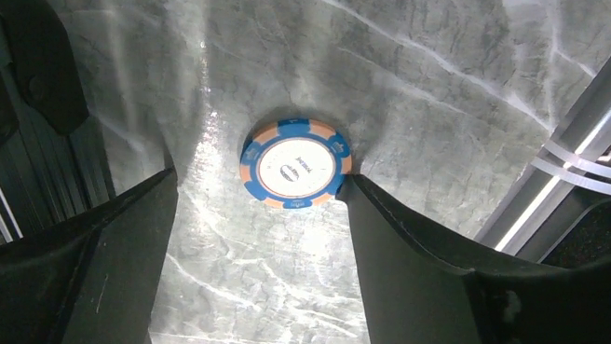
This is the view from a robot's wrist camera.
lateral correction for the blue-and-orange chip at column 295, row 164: right
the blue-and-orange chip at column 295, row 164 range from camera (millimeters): 142
